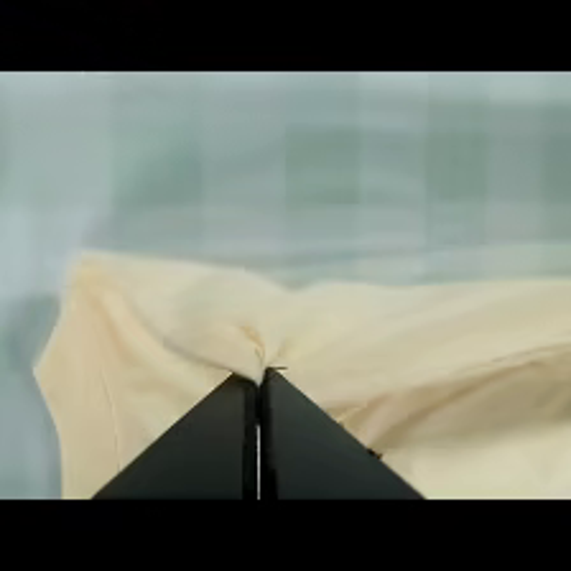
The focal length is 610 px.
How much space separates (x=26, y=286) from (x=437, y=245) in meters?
0.189

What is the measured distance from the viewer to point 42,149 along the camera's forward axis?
0.230 meters

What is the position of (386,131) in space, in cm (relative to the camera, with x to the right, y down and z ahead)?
(5.5, -7.6, 28.2)

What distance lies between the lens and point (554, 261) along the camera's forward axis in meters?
0.330

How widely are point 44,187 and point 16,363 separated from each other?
6.9 cm

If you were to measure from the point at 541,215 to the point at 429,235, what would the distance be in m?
0.071

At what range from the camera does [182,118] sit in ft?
0.811

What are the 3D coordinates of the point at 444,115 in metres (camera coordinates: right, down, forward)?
(0.086, -0.086, 0.293)

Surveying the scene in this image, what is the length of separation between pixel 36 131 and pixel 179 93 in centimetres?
5.7

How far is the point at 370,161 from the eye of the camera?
0.280 meters

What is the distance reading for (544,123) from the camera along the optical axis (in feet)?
1.037

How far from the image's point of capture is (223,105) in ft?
0.830

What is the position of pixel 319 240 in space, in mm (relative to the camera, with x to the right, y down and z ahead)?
(24, -25, 278)

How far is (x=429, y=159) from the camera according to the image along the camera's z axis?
0.292 m

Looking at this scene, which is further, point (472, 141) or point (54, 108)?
point (472, 141)

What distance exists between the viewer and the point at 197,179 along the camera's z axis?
0.825 ft

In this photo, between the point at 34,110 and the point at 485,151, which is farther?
the point at 485,151

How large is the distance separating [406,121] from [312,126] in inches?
1.93

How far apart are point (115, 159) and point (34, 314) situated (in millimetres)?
69

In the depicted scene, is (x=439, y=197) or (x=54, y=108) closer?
(x=54, y=108)

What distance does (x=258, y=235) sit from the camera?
10.52 inches
